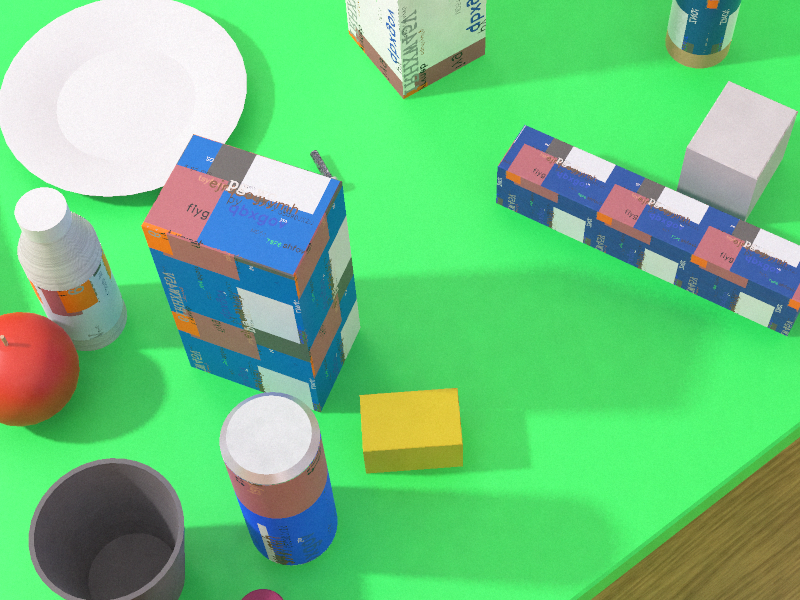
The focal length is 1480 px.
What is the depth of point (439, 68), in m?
1.037
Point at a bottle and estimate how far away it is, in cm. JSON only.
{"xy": [69, 270], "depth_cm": 87.0}
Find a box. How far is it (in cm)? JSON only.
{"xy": [256, 269], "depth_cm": 78.6}
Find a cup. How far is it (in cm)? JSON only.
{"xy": [110, 534], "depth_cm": 87.8}
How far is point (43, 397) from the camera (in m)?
0.886
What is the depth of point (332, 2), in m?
1.087
